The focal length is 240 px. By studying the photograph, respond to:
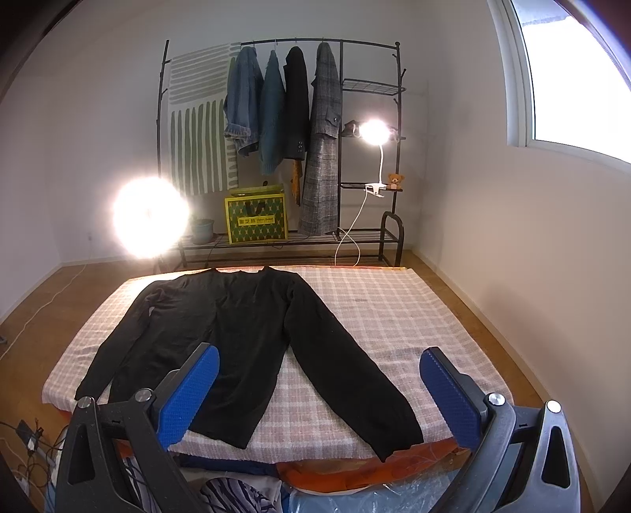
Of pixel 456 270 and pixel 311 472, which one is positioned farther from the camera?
pixel 456 270

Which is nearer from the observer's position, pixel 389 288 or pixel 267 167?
pixel 389 288

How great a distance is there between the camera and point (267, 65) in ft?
2.808

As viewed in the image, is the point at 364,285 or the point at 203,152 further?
the point at 203,152

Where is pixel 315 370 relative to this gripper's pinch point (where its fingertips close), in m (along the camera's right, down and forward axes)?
(-0.002, 0.149, 0.313)

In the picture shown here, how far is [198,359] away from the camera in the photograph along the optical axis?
0.293 ft

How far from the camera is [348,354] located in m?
0.474

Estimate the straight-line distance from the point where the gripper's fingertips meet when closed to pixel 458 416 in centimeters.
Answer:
8.2

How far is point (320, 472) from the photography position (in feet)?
1.505

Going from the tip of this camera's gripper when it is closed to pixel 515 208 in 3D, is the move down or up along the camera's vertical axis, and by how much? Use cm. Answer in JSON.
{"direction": "up", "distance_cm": 33.6}

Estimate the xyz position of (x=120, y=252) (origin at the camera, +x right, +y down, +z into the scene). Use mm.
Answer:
(-1738, -182, 1653)

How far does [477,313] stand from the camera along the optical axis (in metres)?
1.135

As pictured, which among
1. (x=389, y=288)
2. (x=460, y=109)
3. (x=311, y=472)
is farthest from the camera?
(x=460, y=109)

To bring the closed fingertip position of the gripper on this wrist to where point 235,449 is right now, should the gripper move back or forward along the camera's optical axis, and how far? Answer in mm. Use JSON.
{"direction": "forward", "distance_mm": 164}

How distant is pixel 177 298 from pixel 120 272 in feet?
4.745

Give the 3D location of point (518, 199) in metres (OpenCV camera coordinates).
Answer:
(0.921, -0.334, 0.792)

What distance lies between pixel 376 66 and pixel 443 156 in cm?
78.0

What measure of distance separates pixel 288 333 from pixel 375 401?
0.797ft

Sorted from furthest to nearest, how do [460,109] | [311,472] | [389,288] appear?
[460,109] > [389,288] > [311,472]

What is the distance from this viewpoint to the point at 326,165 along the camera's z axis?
3.601 feet

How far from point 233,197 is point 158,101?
93.5 cm

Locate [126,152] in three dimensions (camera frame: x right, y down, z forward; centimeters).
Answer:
(-140.5, -89.2, 122.6)

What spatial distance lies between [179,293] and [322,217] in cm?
77.9

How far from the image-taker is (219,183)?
127.2 centimetres

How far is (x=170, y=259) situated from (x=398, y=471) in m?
1.767

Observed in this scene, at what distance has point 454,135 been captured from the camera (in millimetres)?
1135

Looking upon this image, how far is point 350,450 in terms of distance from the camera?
0.310 meters
